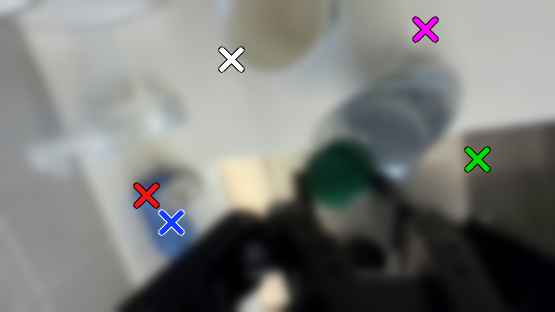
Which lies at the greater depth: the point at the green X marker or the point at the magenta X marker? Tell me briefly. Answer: The point at the green X marker.
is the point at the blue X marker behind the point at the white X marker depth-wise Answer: yes
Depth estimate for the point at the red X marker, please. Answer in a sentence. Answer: It's roughly 461 millimeters from the lens.
